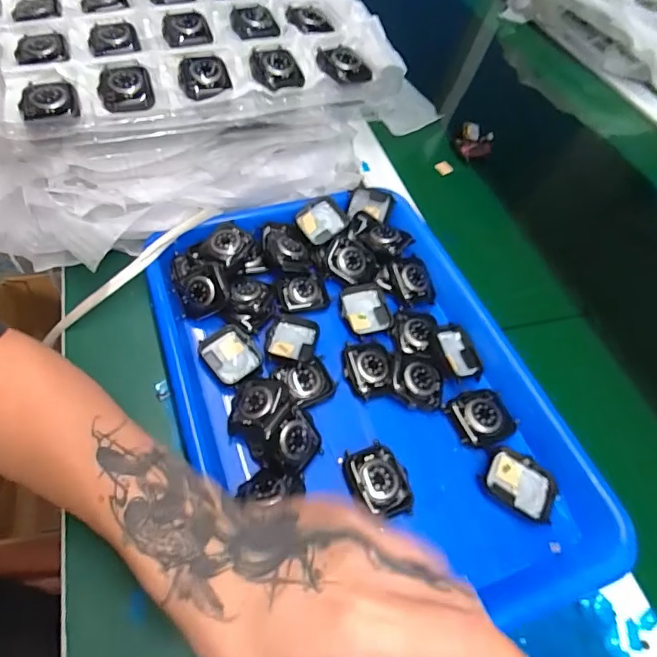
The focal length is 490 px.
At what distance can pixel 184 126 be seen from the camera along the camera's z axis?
0.327m

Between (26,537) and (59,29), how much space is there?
2.343 ft

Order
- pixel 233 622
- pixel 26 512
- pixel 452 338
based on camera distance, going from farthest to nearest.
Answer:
pixel 26 512, pixel 452 338, pixel 233 622

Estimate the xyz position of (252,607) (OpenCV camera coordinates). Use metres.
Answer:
(-0.033, 0.109, 0.212)

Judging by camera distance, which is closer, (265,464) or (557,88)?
(265,464)

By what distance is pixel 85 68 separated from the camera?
318 millimetres

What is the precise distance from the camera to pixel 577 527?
1.198 ft

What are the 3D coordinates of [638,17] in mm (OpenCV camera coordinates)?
(421, -433, 682)

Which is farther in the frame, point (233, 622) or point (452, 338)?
point (452, 338)

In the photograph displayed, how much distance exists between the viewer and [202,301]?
37.5cm

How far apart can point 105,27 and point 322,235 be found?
25.2cm

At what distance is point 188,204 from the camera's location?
1.282 ft

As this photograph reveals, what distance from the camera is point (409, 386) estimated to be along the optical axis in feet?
1.239

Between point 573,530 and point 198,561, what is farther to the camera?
point 573,530

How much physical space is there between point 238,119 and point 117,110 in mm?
87

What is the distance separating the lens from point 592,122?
2.518 feet

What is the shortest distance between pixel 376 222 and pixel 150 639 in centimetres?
35.0

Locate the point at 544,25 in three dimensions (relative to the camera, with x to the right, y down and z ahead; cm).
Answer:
(32.4, -46.5, 73.7)

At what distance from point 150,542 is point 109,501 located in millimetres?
30

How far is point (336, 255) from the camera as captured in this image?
0.416 metres

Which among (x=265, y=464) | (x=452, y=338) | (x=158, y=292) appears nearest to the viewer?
(x=265, y=464)

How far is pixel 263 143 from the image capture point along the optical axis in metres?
0.385

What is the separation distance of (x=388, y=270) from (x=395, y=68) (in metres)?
0.168
